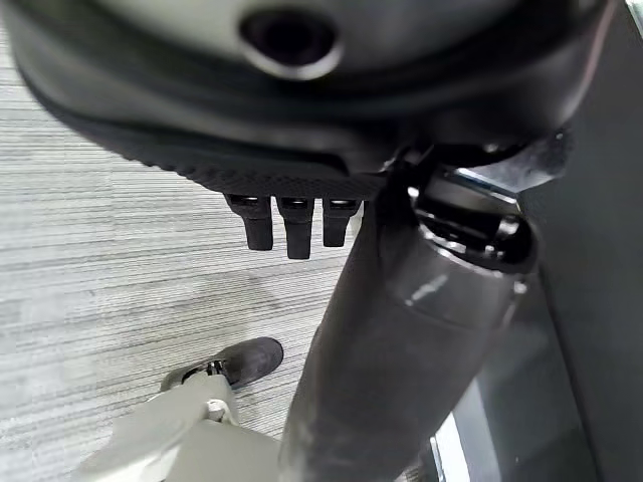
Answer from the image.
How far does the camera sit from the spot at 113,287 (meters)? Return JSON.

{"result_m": 0.48}

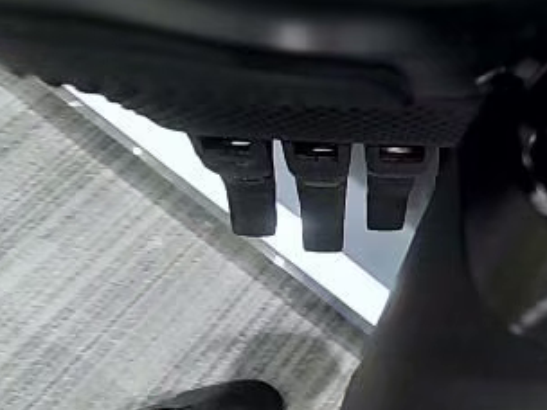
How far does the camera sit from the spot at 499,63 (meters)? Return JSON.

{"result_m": 0.06}

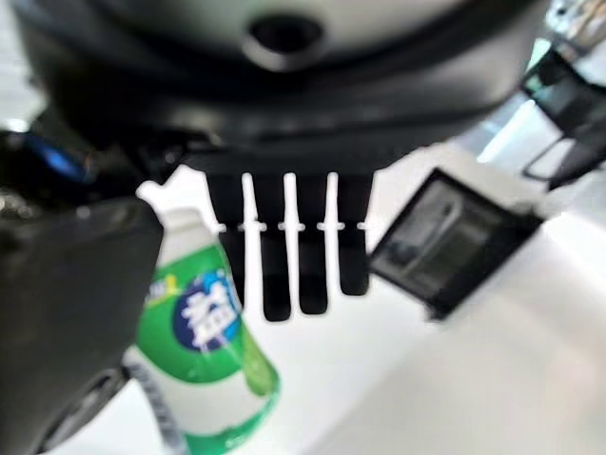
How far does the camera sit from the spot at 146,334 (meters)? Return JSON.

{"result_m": 0.08}

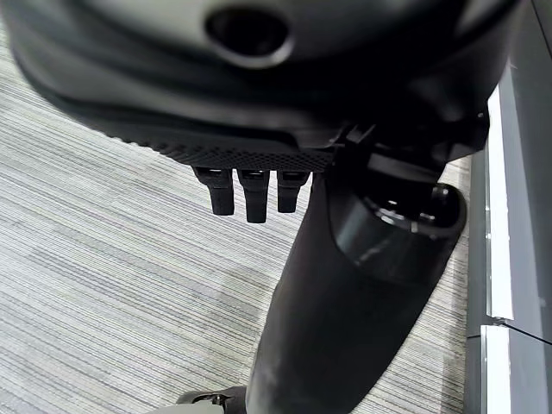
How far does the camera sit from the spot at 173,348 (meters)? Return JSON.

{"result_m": 0.52}

